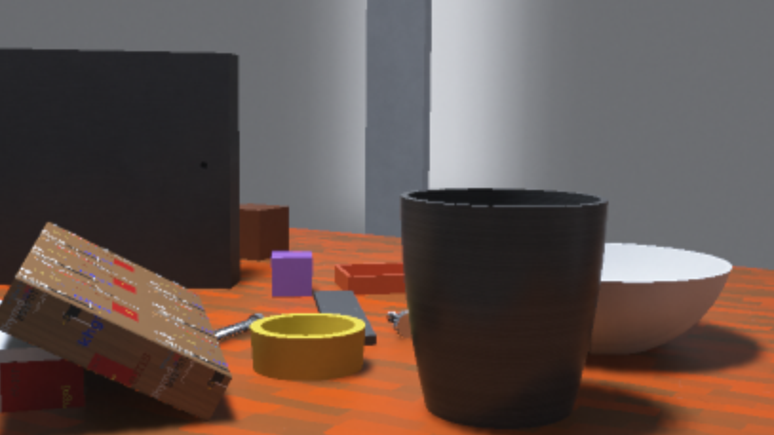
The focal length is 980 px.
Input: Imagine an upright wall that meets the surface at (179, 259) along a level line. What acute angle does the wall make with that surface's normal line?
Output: 90°
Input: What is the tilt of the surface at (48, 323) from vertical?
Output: 0°
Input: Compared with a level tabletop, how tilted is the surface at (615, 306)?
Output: 64°
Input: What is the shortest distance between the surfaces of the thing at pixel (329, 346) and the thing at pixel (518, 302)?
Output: 42 mm
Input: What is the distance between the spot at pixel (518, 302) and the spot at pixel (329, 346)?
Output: 114 mm
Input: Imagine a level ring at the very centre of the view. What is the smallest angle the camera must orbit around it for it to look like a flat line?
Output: 6°
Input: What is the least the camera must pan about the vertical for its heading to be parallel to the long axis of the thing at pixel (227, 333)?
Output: 27°
